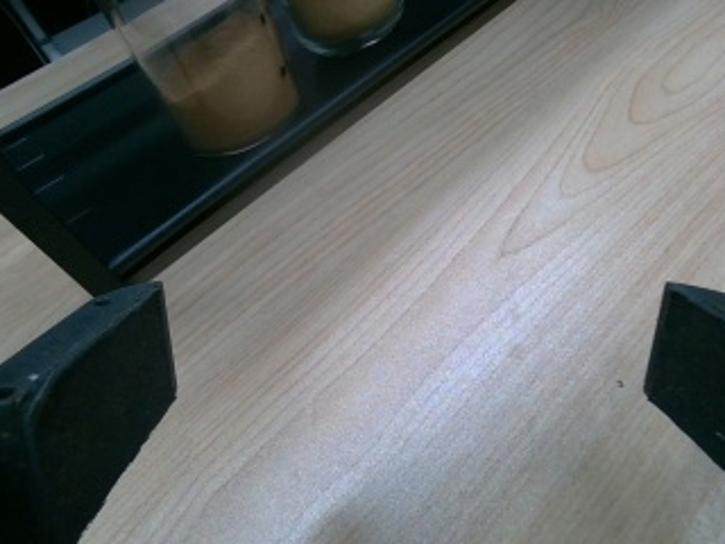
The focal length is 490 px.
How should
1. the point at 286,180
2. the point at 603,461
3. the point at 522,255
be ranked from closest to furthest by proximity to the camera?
the point at 603,461, the point at 522,255, the point at 286,180

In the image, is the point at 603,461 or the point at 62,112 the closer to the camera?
the point at 603,461

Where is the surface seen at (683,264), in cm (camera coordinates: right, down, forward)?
(12.3, -0.3, 18.9)

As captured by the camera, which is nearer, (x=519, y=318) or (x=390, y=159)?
(x=519, y=318)

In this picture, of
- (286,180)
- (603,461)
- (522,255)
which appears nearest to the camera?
(603,461)

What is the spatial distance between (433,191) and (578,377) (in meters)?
0.118

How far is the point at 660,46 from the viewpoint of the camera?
0.283 metres

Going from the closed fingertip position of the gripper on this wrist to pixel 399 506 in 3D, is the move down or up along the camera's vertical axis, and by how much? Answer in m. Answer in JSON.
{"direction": "down", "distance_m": 0.067}

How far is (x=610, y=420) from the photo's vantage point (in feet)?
0.522

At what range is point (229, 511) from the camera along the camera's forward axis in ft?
0.551

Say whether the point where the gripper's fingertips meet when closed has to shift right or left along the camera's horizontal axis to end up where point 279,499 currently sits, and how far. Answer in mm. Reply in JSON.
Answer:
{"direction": "left", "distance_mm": 37}

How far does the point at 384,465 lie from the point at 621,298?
10.9 cm

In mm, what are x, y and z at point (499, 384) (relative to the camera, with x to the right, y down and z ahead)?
(49, 40, 175)

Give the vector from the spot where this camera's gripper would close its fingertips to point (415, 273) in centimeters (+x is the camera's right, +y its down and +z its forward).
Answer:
(1.5, -0.7, 10.4)

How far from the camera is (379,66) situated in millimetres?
314

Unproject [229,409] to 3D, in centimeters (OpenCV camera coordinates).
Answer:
(-5.3, 5.5, 19.6)

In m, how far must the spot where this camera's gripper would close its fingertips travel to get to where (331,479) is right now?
0.085

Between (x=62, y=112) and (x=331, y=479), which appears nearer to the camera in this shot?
(x=331, y=479)

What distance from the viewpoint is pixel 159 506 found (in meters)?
0.175

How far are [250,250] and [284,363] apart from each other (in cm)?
7.8

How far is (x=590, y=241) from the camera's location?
20.5cm

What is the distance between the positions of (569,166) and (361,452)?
0.165 m

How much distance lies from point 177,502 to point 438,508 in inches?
3.65

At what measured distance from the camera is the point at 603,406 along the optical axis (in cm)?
16.3

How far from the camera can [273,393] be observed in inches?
7.70

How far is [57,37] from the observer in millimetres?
1688
